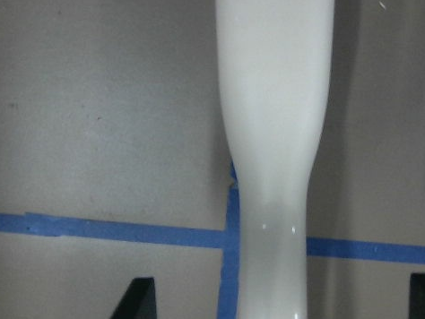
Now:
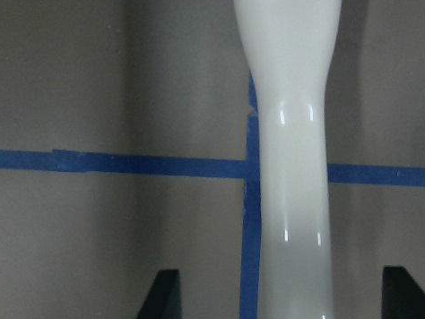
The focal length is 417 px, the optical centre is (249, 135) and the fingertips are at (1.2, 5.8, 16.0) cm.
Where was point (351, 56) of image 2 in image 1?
[334, 134]
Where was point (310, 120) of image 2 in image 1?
[292, 208]
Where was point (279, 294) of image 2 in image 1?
out of view
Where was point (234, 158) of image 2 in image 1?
[213, 228]
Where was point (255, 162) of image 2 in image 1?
[235, 234]
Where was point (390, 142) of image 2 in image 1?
[371, 219]
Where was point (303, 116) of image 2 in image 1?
[285, 205]
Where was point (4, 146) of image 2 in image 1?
out of view
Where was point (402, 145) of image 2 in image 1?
[383, 222]
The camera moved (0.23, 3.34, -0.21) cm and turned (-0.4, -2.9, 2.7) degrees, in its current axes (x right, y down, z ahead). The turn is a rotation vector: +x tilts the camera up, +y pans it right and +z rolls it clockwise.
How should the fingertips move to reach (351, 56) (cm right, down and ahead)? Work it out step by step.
Same point in image 1: (334, 134)
Lens distortion: small
Without the rotation = (334, 134) rotated by (0.4, 2.9, -2.7) degrees = (356, 127)
Shift in y = 127 - 56 = 71 px
Pixels from centre = 127 - 135 = -8 px
Depth = (focal length * move down - pixels from centre * move ahead) / shift = (417 * 3.34 - (-8) * (-0.21)) / 71 = (1392.78 - 1.68) / 71 = 1391.1 / 71 = 19.6 cm
Right of the camera = (x - centre x) * depth / focal length = (351 - 249) * 19.6 / 417 = 4.8 cm
Down from the camera = (y - centre y) * depth / focal length = (56 - 135) * 19.6 / 417 = -3.7 cm
From the fingertips = (right, down, depth) - fingertips = (4.8, -3.7, 19.6) - (1.2, 5.8, 16.0) = (3.6, -9.5, 3.6) cm
Between the fingers? no
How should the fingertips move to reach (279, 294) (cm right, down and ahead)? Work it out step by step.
Same point in image 1: out of view, so can't triangulate
Depth by eye: about 14.9 cm
Right of the camera = (x - centre x) * depth / focal length = (279 - 249) * 14.9 / 417 = 1.1 cm
Down from the camera = (y - centre y) * depth / focal length = (294 - 135) * 14.9 / 417 = 5.7 cm
From the fingertips = (right, down, depth) - fingertips = (1.1, 5.7, 14.9) - (1.2, 5.8, 16.0) = (-0.1, -0.1, -1.1) cm
Between the fingers? yes
